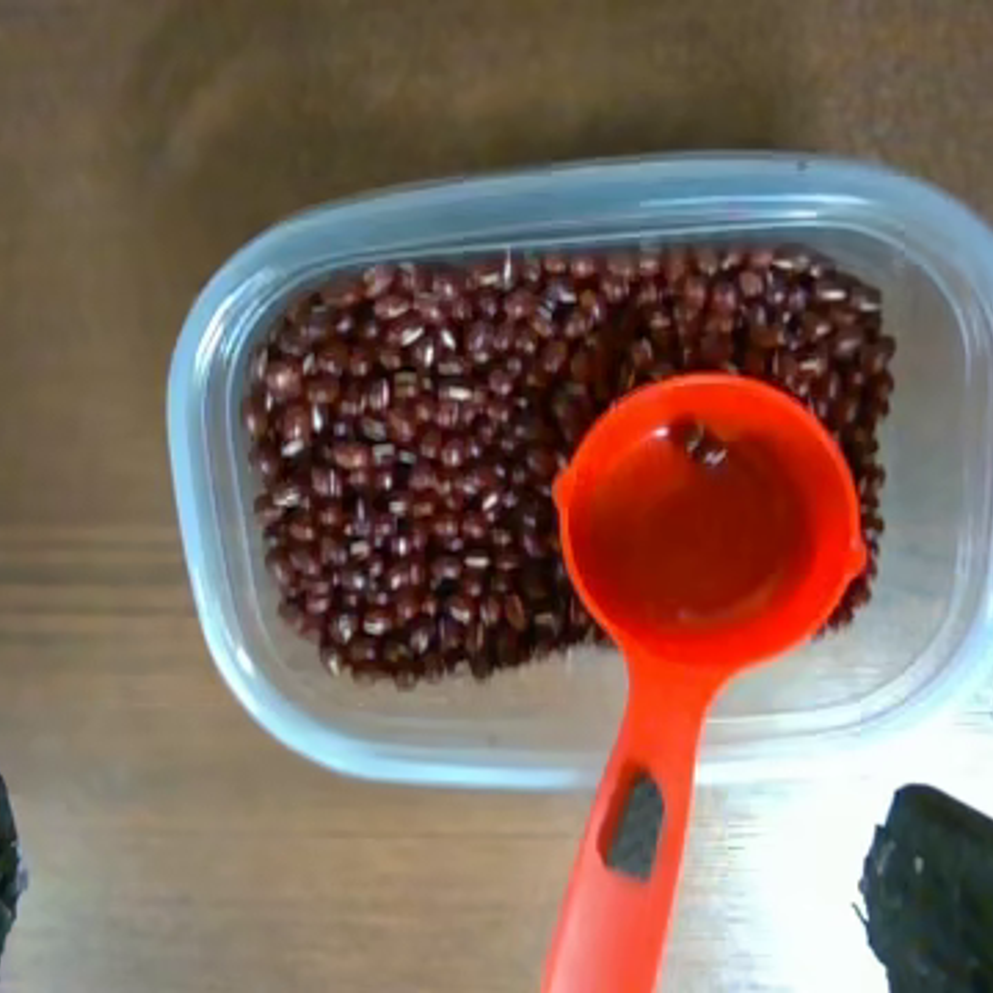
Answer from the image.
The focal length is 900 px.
the orange scoop seen at (710, 525) offset left or right of the fingertips: right by 54 mm
fingers to the orange scoop seen at (710, 525) forward along the gripper's pointing direction: 101 mm
